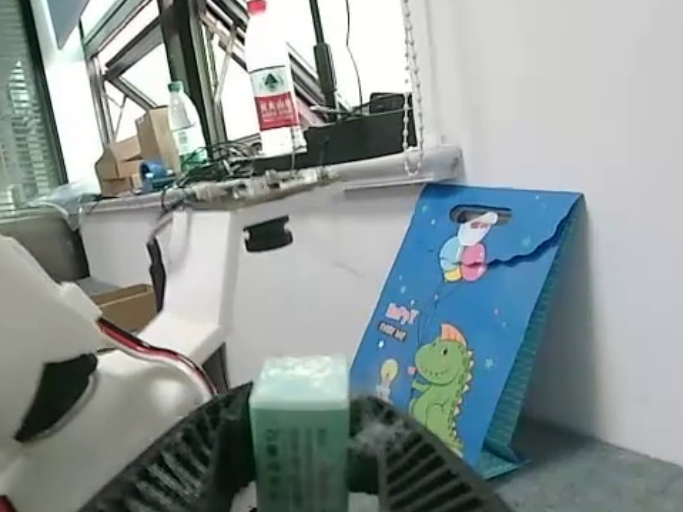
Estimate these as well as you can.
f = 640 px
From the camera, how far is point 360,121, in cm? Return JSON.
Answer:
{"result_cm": 76.0}
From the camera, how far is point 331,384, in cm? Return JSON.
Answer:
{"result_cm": 11.5}
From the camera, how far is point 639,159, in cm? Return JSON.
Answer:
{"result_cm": 48.3}
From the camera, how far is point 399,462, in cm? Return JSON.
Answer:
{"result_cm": 10.3}
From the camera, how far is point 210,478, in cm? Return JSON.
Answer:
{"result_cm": 9.8}
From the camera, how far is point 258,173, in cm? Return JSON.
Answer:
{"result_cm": 92.7}
